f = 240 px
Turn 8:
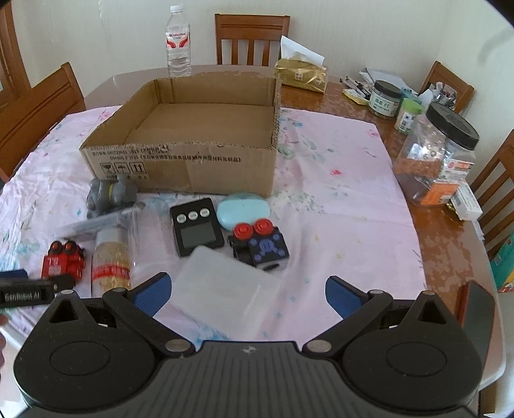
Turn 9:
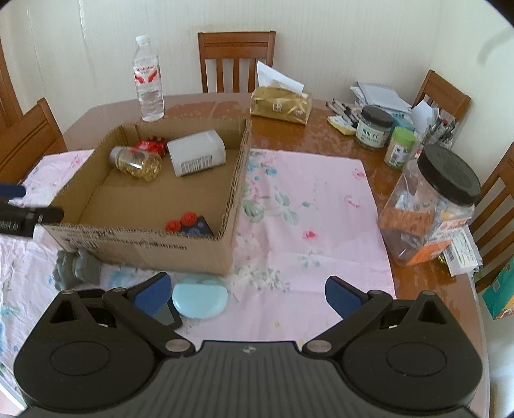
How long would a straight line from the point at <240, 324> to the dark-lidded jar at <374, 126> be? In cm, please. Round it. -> 43
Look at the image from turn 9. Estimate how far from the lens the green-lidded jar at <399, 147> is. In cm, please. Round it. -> 39
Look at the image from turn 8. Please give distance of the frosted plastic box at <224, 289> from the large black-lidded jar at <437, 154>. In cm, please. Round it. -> 32
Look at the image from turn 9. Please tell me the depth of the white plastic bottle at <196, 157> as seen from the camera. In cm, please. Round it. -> 34
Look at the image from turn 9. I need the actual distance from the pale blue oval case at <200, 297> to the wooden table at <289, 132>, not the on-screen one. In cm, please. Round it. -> 38
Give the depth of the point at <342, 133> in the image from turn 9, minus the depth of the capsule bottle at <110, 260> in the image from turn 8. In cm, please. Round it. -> 31
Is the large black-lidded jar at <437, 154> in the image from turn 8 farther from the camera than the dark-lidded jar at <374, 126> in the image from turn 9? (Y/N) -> N
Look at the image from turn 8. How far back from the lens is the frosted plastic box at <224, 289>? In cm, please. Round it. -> 19
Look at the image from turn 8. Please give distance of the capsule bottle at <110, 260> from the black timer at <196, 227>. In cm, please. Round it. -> 10
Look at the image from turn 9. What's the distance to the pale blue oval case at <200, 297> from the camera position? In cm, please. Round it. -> 23
